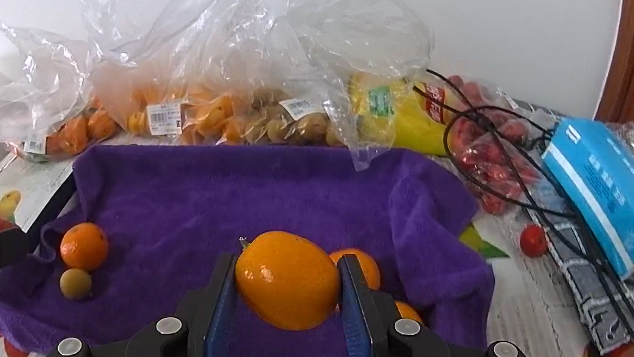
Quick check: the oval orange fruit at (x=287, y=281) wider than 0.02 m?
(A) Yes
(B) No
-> A
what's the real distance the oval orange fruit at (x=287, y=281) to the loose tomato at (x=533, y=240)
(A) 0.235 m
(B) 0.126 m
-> A
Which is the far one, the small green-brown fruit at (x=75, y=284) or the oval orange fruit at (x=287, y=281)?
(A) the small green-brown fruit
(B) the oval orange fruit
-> A
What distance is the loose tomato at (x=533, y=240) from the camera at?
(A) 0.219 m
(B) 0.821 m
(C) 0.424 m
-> A
